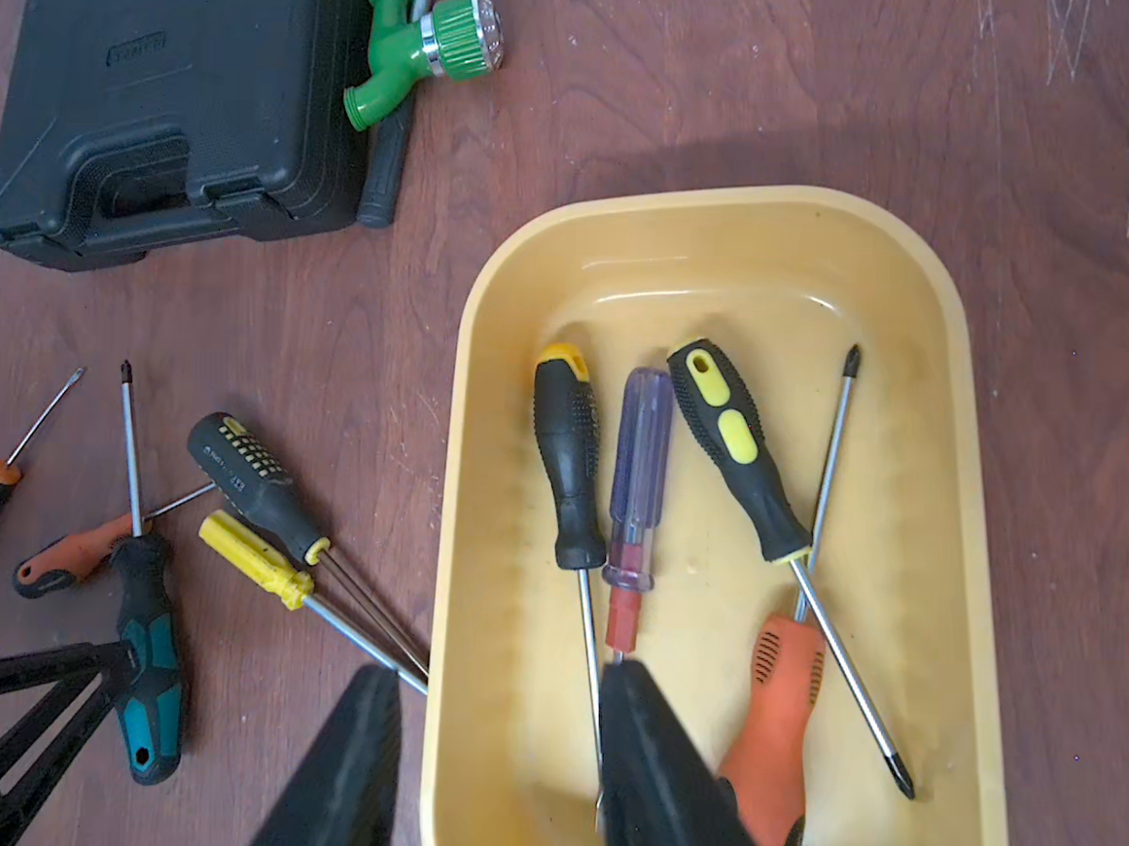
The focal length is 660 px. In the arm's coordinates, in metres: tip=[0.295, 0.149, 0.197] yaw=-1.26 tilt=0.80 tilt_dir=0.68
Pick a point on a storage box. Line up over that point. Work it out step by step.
Storage box: pixel (956, 323)
Spot straight below the gripper: (664, 589)
Error right in the picture ≈ 0.097 m
Error up in the picture ≈ 0.078 m
Picture right, in the arm's axes = (cos(yaw), sin(yaw)) = (cos(-1.26), sin(-1.26)) = (0.306, -0.952)
Picture up, in the arm's axes = (-sin(yaw), cos(yaw)) = (0.952, 0.306)
Move = error right × picture right + error up × picture up = 0.097 × (0.306, -0.952) + 0.078 × (0.952, 0.306) = (0.104, -0.068) m
Goal = tip + move = (0.295, 0.149) + (0.104, -0.068) = (0.399, 0.081) m
Distance to move = √(0.104² + (-0.068)²) = 0.124 m
Already lined up (within 0.02 m)? 0.124 ≥ 0.02, so no
